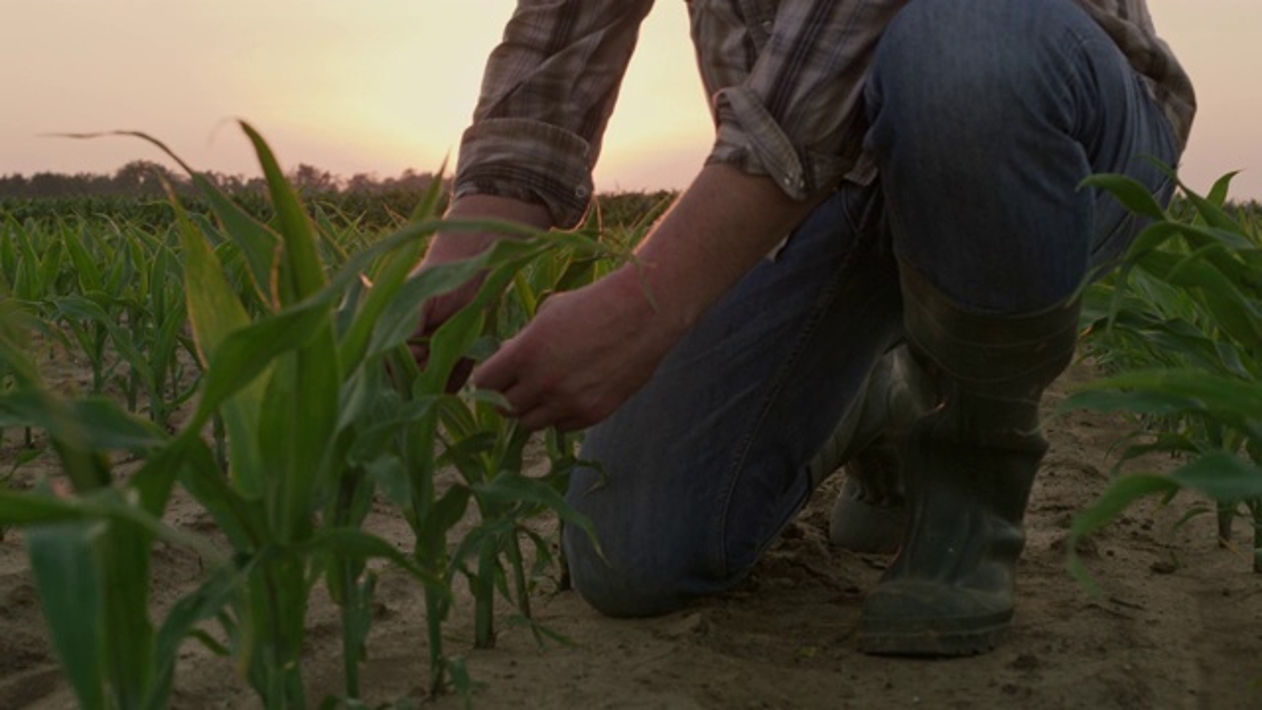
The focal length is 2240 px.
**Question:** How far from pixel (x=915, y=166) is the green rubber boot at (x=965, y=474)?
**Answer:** Looks like 0.45 metres.

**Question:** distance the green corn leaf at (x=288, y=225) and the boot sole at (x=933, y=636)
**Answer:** They're about 0.97 metres apart.

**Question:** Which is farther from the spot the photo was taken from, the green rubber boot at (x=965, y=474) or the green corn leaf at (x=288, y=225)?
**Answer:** The green rubber boot.

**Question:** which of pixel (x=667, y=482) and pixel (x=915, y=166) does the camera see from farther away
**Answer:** Pixel (x=667, y=482) is deeper.

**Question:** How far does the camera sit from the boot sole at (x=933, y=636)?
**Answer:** Approximately 2.37 metres.

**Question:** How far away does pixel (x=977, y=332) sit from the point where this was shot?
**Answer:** That's 2.32 metres.

